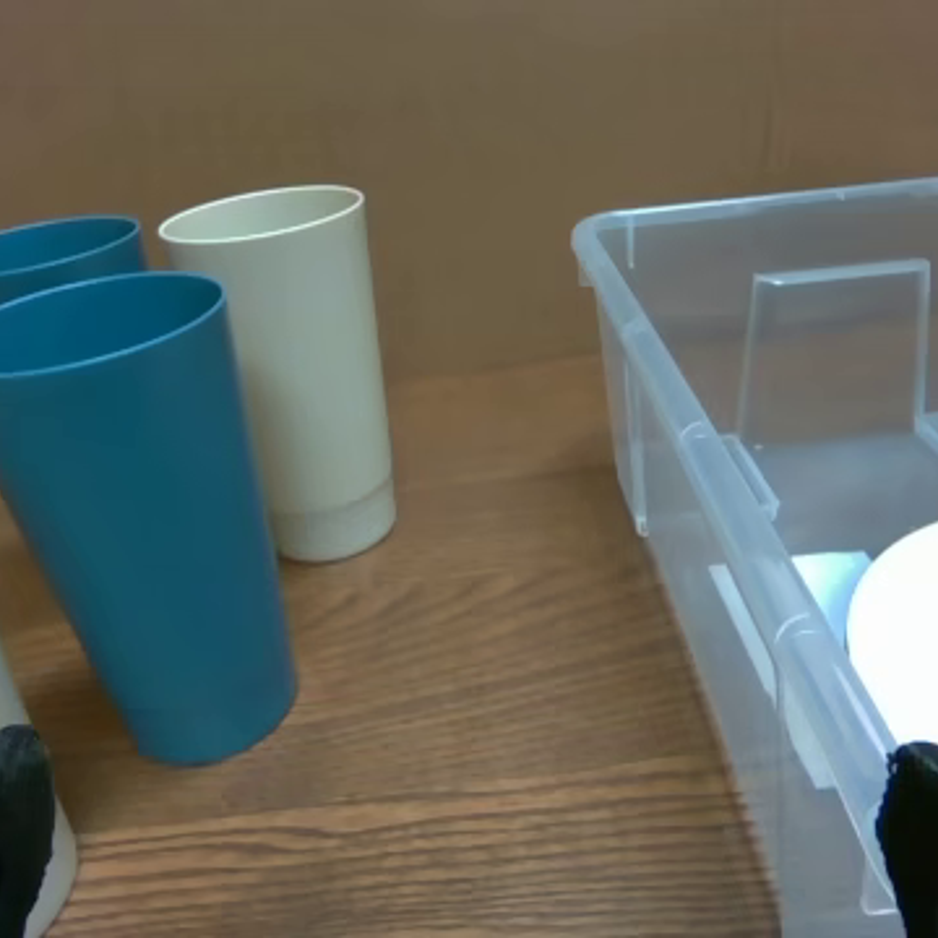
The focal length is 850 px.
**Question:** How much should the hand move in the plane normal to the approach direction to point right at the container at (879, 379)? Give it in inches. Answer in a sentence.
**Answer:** The alignment correction needed for the container at (879, 379) in the gripper's frame is 8.8 in to the right and 3.4 in down.

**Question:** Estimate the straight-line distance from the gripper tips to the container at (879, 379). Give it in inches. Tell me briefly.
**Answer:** Distance from the fingertips to the container at (879, 379): 17.3 in.

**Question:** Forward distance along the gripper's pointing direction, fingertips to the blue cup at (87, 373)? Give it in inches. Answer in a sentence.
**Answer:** Projected onto the approach axis, the distance from the fingertips to the blue cup at (87, 373) comes to 5.8 in.

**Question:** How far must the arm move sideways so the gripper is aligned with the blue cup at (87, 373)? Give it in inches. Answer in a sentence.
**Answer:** I need to move sideways to line up with the blue cup at (87, 373), and the move is 4.2 in to the left.

